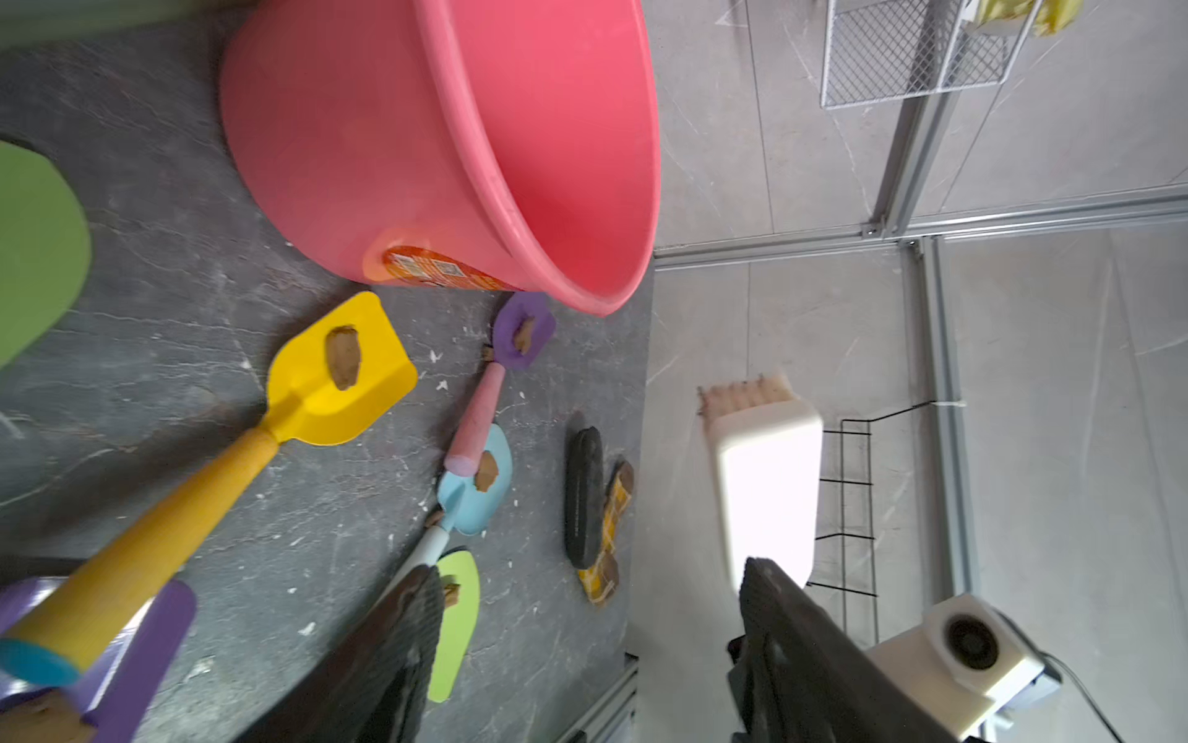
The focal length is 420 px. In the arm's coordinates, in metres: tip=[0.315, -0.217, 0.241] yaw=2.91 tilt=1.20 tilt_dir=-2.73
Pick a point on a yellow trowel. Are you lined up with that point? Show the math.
Yellow trowel: at (340, 375)
Going straight down, the gripper lands at: (193, 509)
Error right in the picture ≈ 0.073 m
Error up in the picture ≈ 0.059 m
Picture right, in the arm's axes = (cos(yaw), sin(yaw)) = (cos(2.91), sin(2.91)) = (-0.973, 0.230)
Picture up, in the arm's axes = (-sin(yaw), cos(yaw)) = (-0.230, -0.973)
Move = error right * picture right + error up * picture up = 0.073 * (-0.973, 0.230) + 0.059 * (-0.230, -0.973) = (-0.085, -0.041) m
New position = tip + move = (0.315, -0.217) + (-0.085, -0.041) = (0.230, -0.258) m
Length of the move = sqrt((-0.085)^2 + (-0.041)^2) = 0.094 m
Lined up (within 0.02 m)? 0.094 >= 0.02, so no
